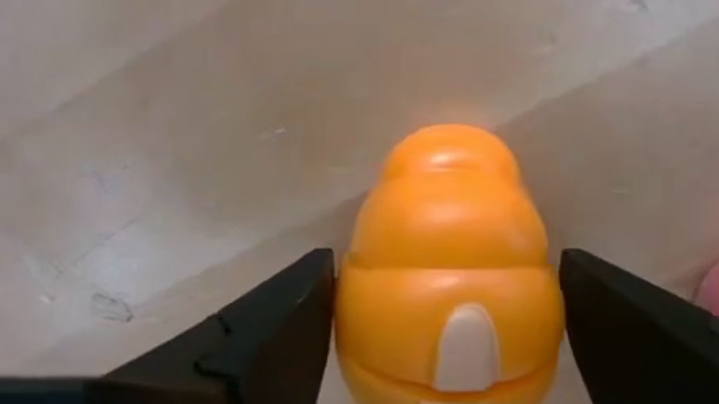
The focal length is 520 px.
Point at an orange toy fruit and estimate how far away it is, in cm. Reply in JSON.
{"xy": [450, 300], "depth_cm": 8.3}
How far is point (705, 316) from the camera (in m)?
0.075
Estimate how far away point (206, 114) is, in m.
0.103
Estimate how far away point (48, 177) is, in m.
0.108
